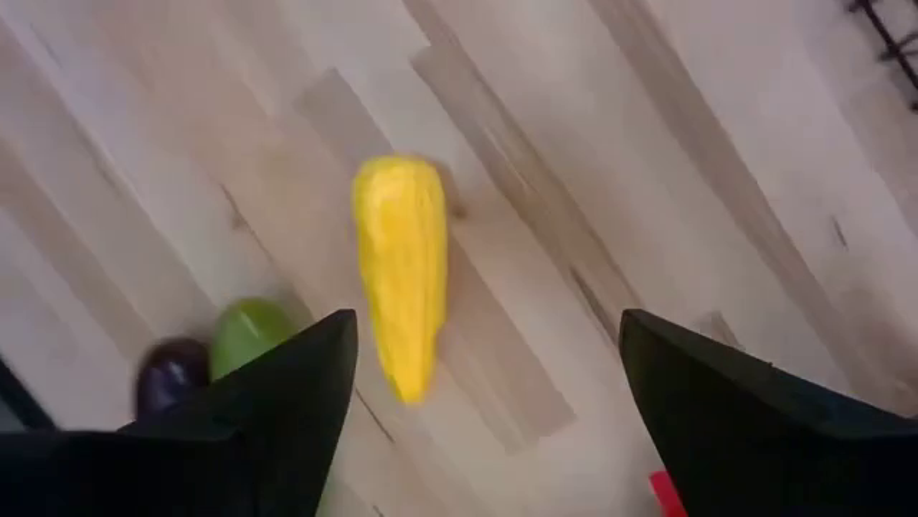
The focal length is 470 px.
Is the dark purple eggplant in the direction the gripper goes when it moves right in the camera image? No
Plotting raw top-origin pixel (x, y) centers on a standard y-up chart, which point sits nearer the chart's bottom, the long yellow veggie or the dark purple eggplant? The long yellow veggie
Trimming the image upward from its lower edge, which of the dark purple eggplant or the long yellow veggie is the last to be trimmed off? The long yellow veggie
From the viewpoint of someone standing in front of the camera but facing away from the lens, on which side, left or right, does the dark purple eggplant sit relative to the long yellow veggie? Left
